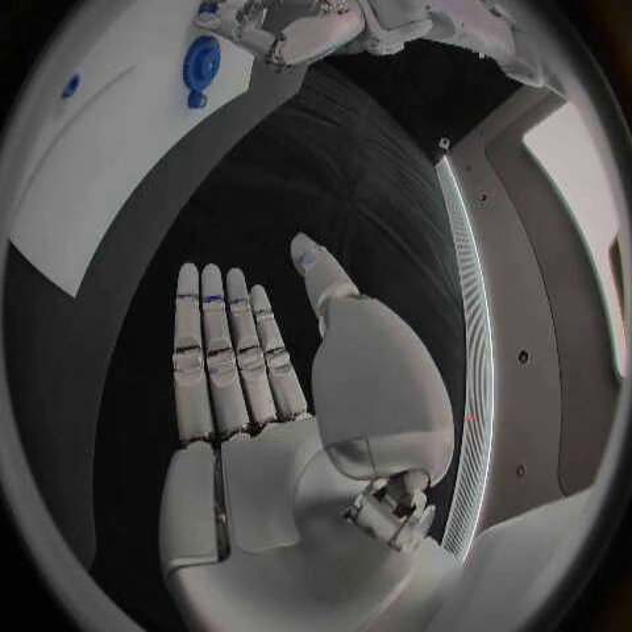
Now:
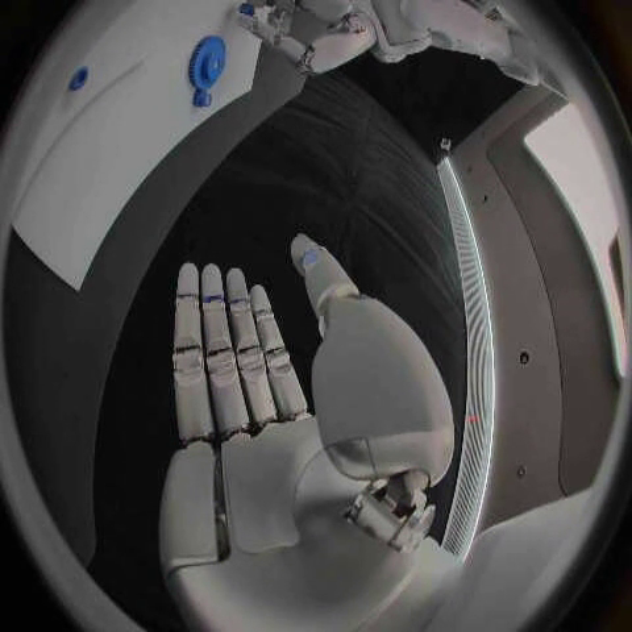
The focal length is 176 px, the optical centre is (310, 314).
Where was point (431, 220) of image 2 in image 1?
[430, 220]
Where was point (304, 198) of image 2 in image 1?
[303, 198]
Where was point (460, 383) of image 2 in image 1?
[459, 383]
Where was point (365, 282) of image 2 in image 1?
[365, 282]
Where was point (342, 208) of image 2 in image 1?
[341, 208]
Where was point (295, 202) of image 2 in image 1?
[294, 202]
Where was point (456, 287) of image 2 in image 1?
[455, 287]
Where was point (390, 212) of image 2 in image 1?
[389, 212]
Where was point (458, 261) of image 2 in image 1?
[457, 260]
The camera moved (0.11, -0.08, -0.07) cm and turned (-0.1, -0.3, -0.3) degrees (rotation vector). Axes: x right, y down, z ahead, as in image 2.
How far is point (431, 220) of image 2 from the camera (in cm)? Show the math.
In image 1: (430, 220)
Lens distortion: too large to triangulate
Estimated depth ≈ 134.2 cm
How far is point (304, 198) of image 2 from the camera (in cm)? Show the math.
In image 1: (303, 198)
Lens distortion: too large to triangulate
Estimated depth ≈ 78.8 cm
